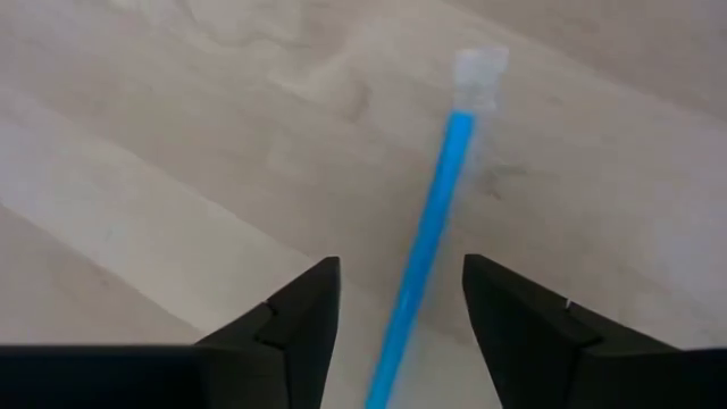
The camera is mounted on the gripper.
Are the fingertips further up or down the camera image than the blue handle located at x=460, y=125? down
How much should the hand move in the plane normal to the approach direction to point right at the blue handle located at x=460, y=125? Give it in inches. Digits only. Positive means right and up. [+0.8, +1.5]
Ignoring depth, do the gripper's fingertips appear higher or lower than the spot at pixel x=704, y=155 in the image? lower
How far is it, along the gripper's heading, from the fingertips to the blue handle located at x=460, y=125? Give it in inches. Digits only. 1.1
